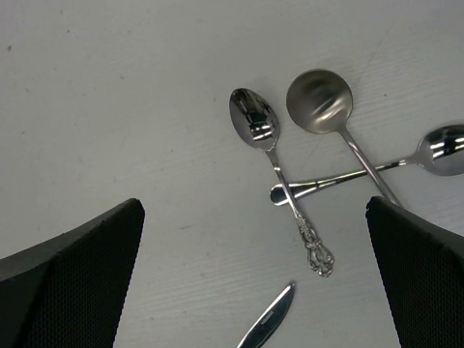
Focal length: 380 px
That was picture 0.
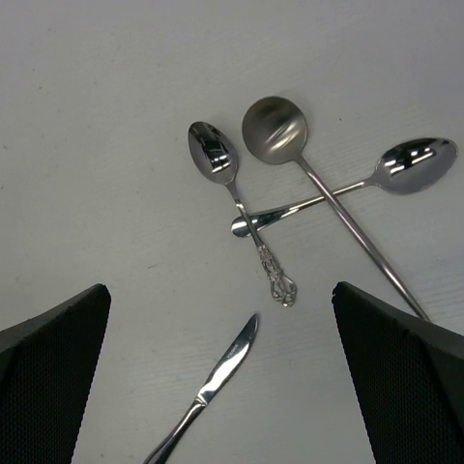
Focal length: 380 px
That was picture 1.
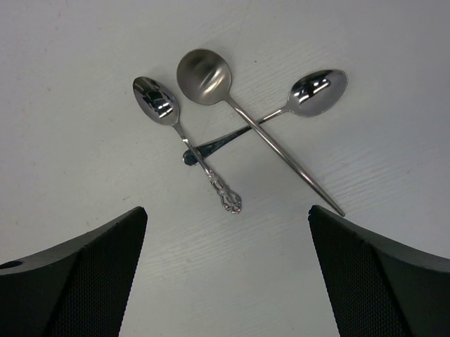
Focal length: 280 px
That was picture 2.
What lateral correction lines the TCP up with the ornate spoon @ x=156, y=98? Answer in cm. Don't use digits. seven centimetres to the left
